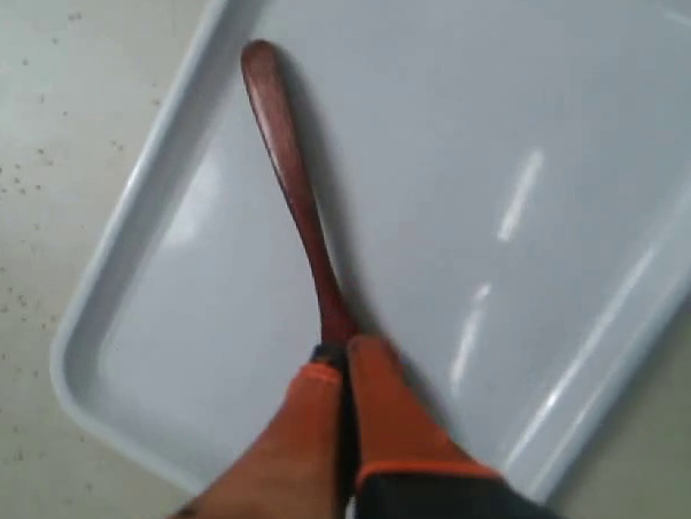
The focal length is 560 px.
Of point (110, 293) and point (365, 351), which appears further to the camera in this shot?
point (110, 293)

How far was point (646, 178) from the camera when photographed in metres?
0.19

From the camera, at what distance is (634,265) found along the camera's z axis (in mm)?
195

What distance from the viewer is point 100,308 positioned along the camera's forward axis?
231 millimetres

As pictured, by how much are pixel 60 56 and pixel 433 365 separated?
0.623ft

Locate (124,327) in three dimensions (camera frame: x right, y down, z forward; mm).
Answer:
(-91, 28, 235)

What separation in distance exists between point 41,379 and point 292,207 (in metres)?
0.14

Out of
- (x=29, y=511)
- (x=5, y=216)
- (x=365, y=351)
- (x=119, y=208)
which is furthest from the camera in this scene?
(x=29, y=511)

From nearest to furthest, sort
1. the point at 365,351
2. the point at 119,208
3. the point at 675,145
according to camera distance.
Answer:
the point at 365,351 < the point at 675,145 < the point at 119,208

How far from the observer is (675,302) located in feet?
0.63

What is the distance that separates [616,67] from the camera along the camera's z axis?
0.19 metres

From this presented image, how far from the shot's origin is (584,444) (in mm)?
207

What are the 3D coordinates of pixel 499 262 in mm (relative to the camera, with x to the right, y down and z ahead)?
(55, 1, 203)

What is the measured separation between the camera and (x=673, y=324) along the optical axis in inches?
7.81

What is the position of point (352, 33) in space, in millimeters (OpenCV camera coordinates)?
(3, -80, 199)

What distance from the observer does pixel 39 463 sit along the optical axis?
25.6cm

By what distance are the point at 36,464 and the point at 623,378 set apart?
245mm

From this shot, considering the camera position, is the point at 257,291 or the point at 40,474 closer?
the point at 257,291

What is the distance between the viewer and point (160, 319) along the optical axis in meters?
0.23

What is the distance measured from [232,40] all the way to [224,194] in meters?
0.06

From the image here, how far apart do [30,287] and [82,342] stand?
1.37 inches

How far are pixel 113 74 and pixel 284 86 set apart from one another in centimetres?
7.2
